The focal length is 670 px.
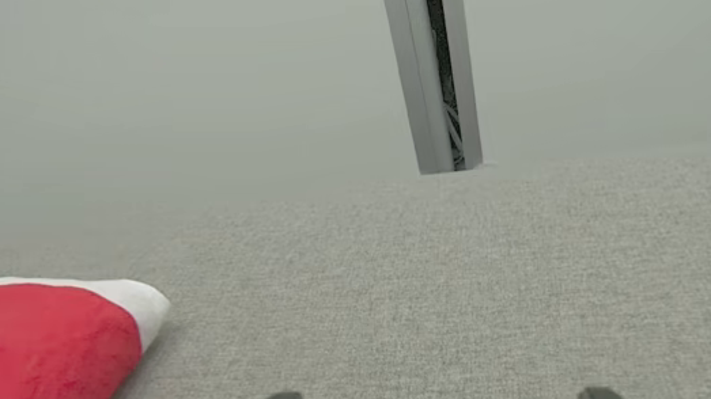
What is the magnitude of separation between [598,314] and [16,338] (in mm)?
189

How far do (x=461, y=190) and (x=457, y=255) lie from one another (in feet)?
0.243

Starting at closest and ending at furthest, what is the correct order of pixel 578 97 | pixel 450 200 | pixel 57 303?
pixel 57 303 < pixel 450 200 < pixel 578 97

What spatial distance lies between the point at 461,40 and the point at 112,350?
0.450 metres

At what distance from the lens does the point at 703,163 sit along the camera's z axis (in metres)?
0.329

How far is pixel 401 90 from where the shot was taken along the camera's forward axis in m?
0.626

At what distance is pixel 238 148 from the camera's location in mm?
678

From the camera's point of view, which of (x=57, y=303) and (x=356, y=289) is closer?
(x=57, y=303)

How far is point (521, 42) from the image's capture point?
59.2 cm

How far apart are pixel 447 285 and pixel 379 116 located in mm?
396

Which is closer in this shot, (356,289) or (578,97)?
(356,289)

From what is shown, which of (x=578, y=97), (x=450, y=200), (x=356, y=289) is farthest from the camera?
(x=578, y=97)

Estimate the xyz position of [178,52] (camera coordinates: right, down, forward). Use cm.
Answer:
(-15.5, -12.7, 64.3)

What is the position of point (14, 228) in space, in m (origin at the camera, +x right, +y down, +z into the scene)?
(-0.364, 0.035, 0.767)

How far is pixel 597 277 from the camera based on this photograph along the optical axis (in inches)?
9.66

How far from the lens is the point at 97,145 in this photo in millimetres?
702

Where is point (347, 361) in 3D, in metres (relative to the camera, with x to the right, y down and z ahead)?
(-0.003, 0.056, 0.229)

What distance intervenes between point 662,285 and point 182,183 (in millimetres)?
553

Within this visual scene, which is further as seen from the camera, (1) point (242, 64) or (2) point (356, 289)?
(1) point (242, 64)

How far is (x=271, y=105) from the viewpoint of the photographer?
652mm

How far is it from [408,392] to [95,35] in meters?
0.541

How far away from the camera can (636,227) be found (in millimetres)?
274

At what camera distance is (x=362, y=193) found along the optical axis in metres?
0.359
